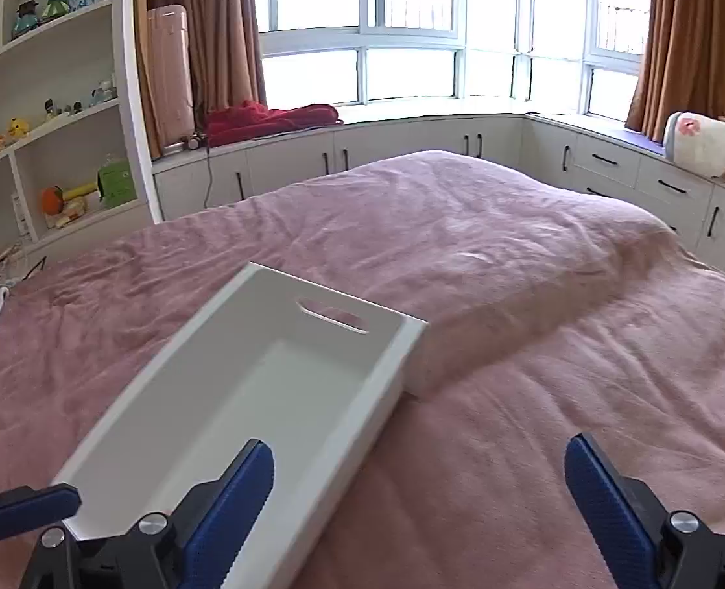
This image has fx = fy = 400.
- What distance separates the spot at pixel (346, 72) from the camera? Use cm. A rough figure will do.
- 199 centimetres
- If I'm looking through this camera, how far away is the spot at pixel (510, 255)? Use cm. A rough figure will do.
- 51 centimetres
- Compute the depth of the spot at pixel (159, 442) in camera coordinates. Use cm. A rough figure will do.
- 30 centimetres
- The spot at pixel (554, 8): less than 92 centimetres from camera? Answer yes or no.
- No
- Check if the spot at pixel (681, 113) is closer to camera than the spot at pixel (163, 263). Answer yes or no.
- No
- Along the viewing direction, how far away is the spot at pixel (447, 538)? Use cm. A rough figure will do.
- 26 centimetres
